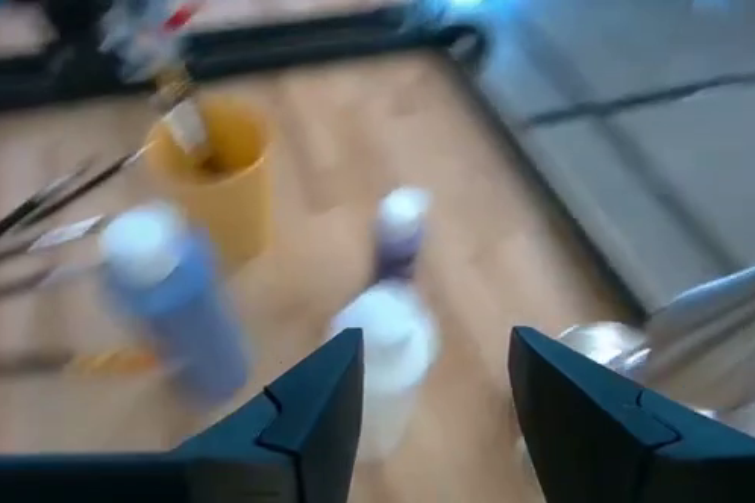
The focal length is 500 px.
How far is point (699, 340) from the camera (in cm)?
23.0
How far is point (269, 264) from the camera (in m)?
0.402
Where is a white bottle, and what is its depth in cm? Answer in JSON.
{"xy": [388, 311], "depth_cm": 20.4}
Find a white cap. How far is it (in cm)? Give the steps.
Location: (141, 240)
Endpoints: (127, 210), (166, 277)
Span in pixels = √((166 − 127)² + (277 − 210)²) = 78 px
Real span ≈ 3.4 cm
Depth = focal length × real span ÷ span in pixels = 500 × 3.4 ÷ 78 = 21.8 cm
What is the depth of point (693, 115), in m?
2.001
